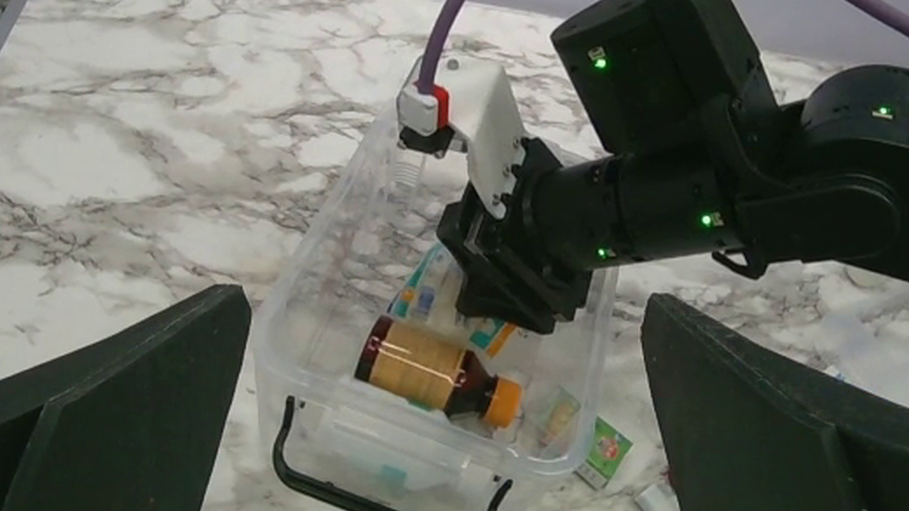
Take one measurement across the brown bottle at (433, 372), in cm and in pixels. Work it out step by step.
Physical span: about 9.9 cm
Endpoints: (367, 343), (517, 409)
Apparent span = sqrt((517 - 367)^2 + (409 - 343)^2) = 164 px
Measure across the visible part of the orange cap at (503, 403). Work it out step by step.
Physical span: about 2.8 cm
Endpoints: (496, 425), (512, 381)
Apparent span = sqrt((512 - 496)^2 + (425 - 381)^2) = 47 px
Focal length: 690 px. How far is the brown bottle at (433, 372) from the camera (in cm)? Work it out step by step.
Depth = focal length * physical span / apparent span = 690 * 9.9 / 164 = 41.7 cm
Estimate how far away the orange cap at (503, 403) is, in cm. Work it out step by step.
Depth = focal length * physical span / apparent span = 690 * 2.8 / 47 = 41.1 cm
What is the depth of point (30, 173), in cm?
47.7
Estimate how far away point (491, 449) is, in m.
0.303
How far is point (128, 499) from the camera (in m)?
0.098
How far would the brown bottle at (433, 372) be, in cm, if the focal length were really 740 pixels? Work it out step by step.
Depth = focal length * physical span / apparent span = 740 * 9.9 / 164 = 44.7 cm
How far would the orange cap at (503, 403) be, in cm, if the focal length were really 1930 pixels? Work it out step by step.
Depth = focal length * physical span / apparent span = 1930 * 2.8 / 47 = 115.0 cm
